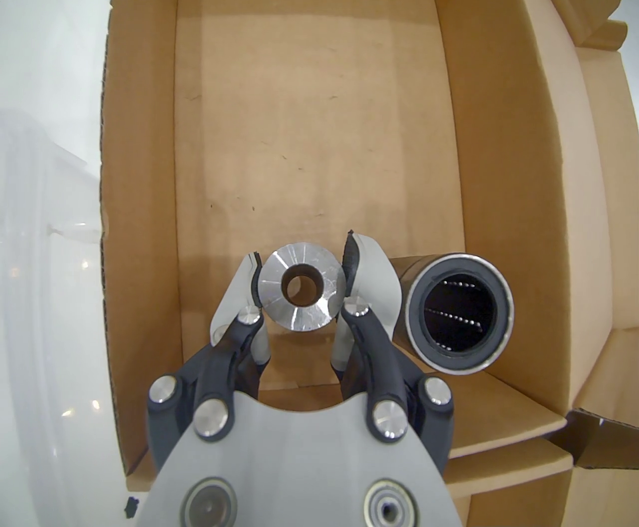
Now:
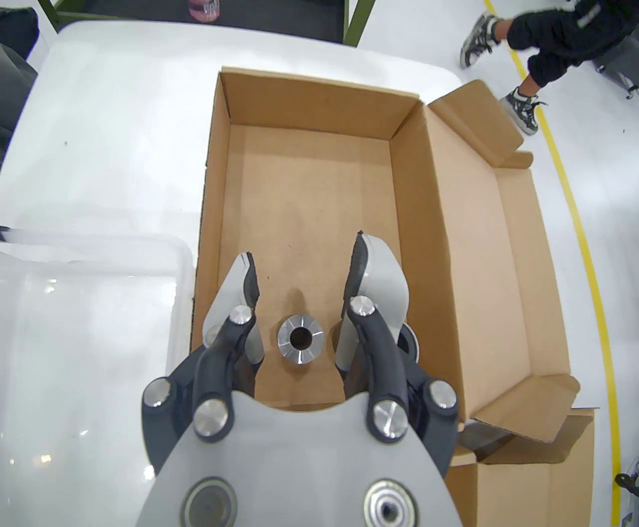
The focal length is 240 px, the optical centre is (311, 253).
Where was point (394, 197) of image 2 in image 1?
[445, 75]
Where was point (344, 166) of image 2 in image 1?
[363, 25]
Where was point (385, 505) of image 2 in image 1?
on the gripper
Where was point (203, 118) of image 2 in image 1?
out of view
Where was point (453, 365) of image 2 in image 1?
[555, 332]
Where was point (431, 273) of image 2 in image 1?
[518, 185]
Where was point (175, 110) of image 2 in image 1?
out of view
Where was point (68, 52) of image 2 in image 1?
out of view
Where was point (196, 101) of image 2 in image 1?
out of view
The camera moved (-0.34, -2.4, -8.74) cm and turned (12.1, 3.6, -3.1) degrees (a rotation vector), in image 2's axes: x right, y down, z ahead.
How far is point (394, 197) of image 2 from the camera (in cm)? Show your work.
Match in image 1: (445, 75)
Lens distortion: too large to triangulate
Estimated depth ≈ 29.5 cm
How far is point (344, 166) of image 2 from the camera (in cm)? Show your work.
Match in image 1: (363, 25)
Lens distortion: too large to triangulate
Estimated depth ≈ 29.3 cm
